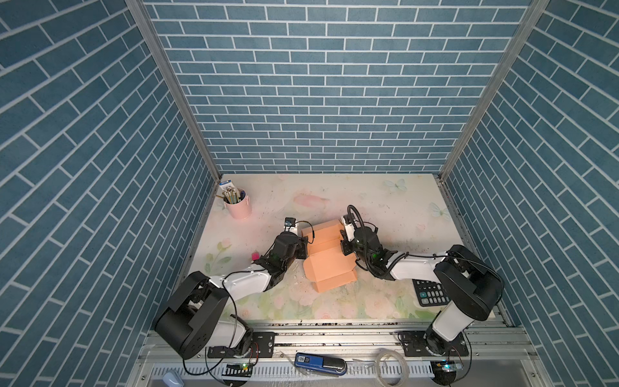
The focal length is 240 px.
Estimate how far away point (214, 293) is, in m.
0.449
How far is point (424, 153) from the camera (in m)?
1.172
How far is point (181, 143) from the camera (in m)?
0.962
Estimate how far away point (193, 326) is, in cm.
42.4
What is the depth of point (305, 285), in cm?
87.5
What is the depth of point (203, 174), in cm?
114.2
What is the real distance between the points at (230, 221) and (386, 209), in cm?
71.7
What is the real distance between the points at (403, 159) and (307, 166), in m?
0.491
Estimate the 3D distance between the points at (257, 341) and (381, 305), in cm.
43.1
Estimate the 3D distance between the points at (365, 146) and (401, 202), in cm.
32.0
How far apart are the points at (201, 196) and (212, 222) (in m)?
0.148
